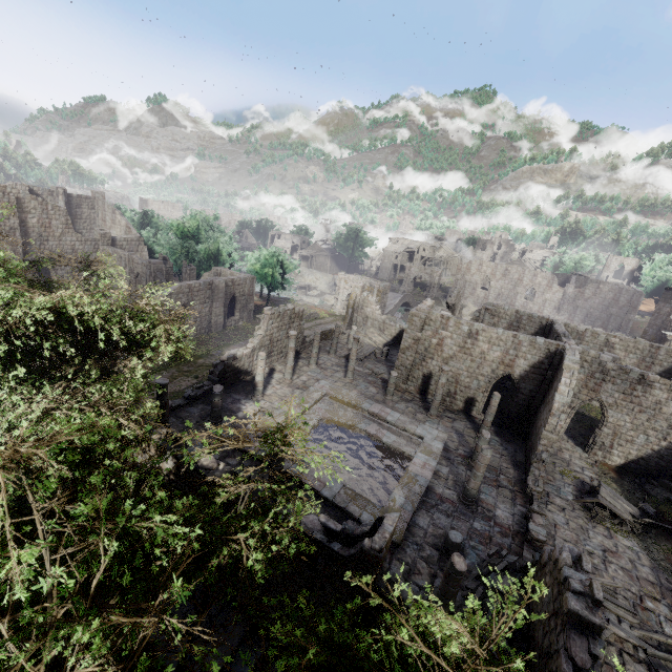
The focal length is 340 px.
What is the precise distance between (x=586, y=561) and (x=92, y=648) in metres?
12.6

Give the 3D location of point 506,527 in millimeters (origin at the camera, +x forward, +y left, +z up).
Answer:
(15828, -8038, -9027)

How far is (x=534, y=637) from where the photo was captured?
33.9ft

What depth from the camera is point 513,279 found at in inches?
2579

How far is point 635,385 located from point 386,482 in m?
16.5

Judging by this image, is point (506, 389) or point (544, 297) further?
point (544, 297)

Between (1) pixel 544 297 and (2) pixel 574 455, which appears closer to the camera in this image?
(2) pixel 574 455

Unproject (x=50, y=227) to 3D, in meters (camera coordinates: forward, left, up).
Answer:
(38.09, 32.32, 12.32)

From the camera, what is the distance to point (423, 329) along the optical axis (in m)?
26.0

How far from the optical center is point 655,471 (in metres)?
20.9

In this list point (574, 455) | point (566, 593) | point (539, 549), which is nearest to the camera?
point (566, 593)

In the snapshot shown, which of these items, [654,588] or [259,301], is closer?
[654,588]

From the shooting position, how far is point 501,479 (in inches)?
752

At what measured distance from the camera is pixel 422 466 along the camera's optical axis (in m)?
18.4

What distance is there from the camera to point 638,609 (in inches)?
518

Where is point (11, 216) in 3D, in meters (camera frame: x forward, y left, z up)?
(34.59, 33.46, 12.27)

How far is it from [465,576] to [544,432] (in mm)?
9339

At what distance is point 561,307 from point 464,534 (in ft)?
198

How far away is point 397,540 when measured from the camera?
1391 centimetres

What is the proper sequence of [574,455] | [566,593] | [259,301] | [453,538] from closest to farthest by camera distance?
[566,593]
[453,538]
[574,455]
[259,301]

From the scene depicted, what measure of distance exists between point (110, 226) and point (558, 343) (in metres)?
57.4

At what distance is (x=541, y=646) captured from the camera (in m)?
9.72

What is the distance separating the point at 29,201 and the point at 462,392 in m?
47.4
